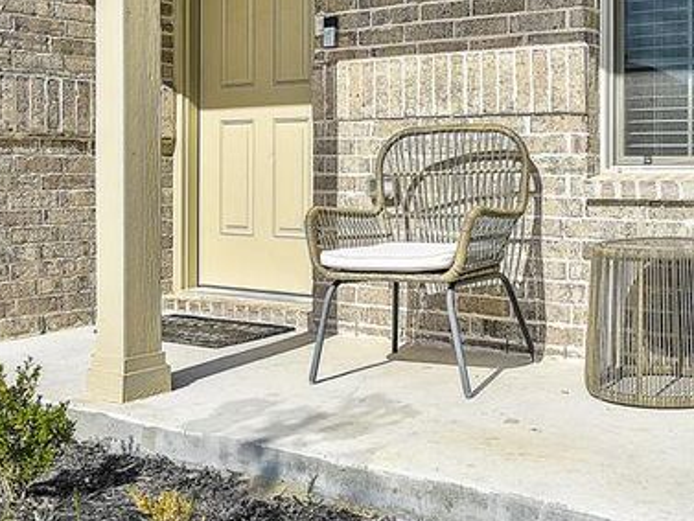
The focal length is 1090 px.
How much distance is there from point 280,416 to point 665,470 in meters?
1.10

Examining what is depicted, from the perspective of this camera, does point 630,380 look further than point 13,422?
Yes

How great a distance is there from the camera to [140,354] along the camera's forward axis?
341 cm

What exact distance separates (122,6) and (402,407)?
4.75ft

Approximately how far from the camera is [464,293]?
3.98 meters

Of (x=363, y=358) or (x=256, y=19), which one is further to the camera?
(x=256, y=19)

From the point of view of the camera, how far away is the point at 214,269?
5.03 meters

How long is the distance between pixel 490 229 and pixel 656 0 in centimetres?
98

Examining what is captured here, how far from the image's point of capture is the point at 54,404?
11.2ft

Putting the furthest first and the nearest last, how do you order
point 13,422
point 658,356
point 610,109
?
point 610,109, point 658,356, point 13,422

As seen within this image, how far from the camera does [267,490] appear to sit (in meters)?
2.79

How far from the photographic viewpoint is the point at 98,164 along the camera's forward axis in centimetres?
339

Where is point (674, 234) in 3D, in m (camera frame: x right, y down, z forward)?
(1.06, -0.08, 3.45)

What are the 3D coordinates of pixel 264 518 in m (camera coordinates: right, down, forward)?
(-0.18, 0.58, 2.57)

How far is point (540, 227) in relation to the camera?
12.4 feet

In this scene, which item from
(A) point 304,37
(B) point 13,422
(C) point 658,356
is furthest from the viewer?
(A) point 304,37

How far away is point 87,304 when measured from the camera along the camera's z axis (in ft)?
15.8

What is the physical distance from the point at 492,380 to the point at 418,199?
87cm

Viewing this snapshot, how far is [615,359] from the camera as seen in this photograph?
319 cm

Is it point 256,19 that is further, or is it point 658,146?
point 256,19

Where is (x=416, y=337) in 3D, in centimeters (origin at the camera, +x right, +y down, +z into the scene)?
(27, 29, 415)

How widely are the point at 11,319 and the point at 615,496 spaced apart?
9.62 feet

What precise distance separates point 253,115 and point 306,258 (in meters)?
0.68
